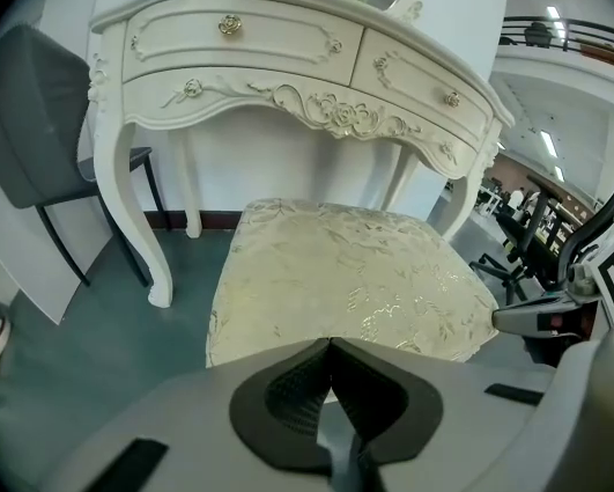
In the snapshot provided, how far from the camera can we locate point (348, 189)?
83.3cm

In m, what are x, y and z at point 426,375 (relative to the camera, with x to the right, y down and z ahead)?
(0.050, 0.056, 0.054)

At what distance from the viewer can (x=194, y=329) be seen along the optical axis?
48.7 centimetres

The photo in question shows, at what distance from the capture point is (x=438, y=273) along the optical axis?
0.576 ft

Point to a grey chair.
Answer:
[32, 124]

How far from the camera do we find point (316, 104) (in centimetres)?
24.7

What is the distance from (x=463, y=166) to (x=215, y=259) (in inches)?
35.83

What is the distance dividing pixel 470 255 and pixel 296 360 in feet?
5.946

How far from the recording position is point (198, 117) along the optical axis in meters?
0.221

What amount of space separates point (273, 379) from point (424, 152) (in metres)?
0.448

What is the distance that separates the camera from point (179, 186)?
604mm

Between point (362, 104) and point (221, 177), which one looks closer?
point (362, 104)

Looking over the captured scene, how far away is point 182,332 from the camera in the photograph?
469 millimetres

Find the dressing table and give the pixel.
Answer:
(300, 66)

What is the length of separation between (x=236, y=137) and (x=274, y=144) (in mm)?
150

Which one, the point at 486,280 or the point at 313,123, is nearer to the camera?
the point at 313,123

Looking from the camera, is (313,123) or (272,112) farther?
(272,112)

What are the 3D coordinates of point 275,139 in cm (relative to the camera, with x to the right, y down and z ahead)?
(-12.9, -41.9, 63.3)

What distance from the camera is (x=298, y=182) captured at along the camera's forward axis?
0.772 metres

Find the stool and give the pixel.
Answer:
(347, 285)
